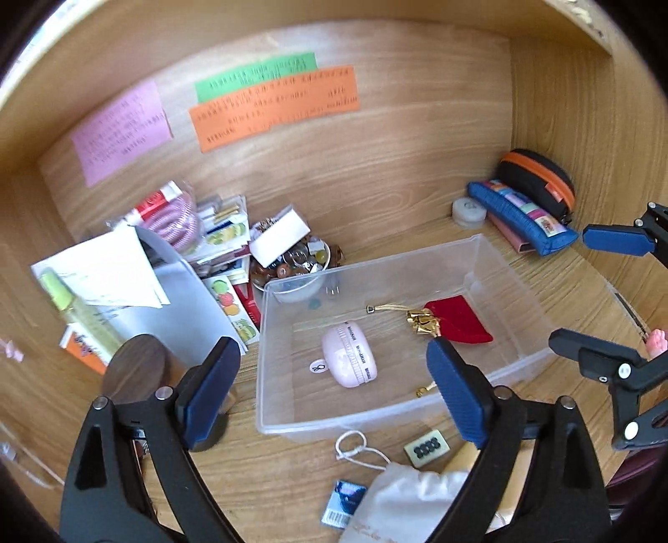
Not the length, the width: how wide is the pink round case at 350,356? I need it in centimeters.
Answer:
The pink round case at 350,356: about 4.0 centimeters.
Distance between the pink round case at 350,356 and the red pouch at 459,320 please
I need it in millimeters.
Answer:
It comes to 139 millimeters.
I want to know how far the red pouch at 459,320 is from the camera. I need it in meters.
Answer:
I'd say 0.260 meters.
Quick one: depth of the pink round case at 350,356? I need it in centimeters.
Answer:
Its depth is about 20.7 centimeters.
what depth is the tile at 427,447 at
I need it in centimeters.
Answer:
Roughly 16.9 centimeters from the viewpoint.
